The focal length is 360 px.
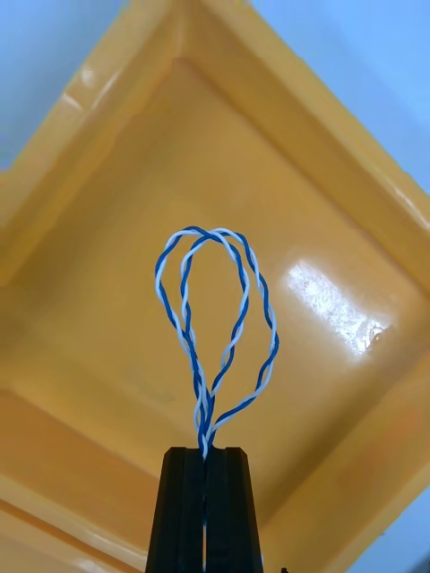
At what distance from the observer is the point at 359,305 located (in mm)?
286

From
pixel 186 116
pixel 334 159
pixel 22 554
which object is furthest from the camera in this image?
pixel 22 554

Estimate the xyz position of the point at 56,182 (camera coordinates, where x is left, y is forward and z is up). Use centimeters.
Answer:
(8.8, 20.5, 6.1)

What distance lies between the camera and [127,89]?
0.656 ft

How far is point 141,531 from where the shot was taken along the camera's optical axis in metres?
0.25

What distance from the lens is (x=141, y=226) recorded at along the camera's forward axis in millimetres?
252

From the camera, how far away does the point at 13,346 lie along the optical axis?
261mm

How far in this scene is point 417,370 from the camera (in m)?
0.30

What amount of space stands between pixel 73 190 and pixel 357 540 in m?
0.32

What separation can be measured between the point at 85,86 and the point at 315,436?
1.024 feet

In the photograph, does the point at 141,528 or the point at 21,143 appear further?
the point at 141,528

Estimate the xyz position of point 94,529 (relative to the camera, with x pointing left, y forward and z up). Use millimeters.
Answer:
(75, 232, -162)

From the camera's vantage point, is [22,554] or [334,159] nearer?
[334,159]

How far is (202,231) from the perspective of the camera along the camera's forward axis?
0.835 feet

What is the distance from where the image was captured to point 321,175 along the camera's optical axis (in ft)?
0.81

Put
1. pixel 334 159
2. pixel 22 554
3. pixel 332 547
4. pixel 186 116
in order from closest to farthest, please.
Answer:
pixel 334 159, pixel 186 116, pixel 332 547, pixel 22 554

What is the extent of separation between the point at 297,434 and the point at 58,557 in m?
0.20

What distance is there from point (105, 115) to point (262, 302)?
166 millimetres

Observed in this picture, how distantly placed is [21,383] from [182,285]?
0.14 m

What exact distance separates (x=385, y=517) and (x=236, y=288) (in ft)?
0.65

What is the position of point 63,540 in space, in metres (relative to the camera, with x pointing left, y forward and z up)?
(0.094, 0.229, -0.167)

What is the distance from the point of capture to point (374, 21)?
240 mm

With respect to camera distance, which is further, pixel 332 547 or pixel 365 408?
pixel 365 408
